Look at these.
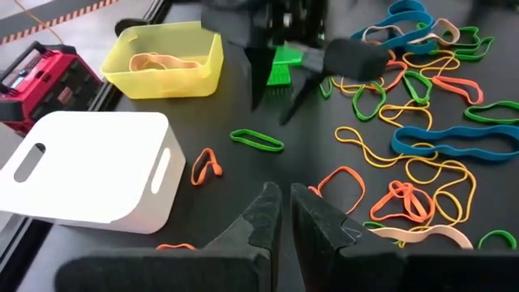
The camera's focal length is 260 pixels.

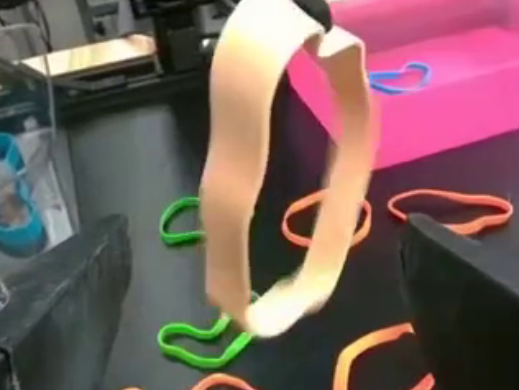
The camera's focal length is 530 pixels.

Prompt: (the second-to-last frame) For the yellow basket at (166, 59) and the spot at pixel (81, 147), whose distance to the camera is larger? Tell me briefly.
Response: The yellow basket at (166, 59).

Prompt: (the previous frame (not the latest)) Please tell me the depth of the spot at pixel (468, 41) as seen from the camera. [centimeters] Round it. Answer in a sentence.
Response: The camera is 43 centimeters from the spot at pixel (468, 41).

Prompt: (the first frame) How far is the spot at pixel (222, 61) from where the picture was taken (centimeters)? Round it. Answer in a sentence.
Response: It's roughly 49 centimeters from the lens.

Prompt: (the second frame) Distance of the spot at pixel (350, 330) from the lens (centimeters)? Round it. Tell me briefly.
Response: Depth: 31 centimeters.

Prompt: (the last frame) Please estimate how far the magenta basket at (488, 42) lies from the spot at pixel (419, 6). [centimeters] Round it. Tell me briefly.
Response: 8 centimeters or so.

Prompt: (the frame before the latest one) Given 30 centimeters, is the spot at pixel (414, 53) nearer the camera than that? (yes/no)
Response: no

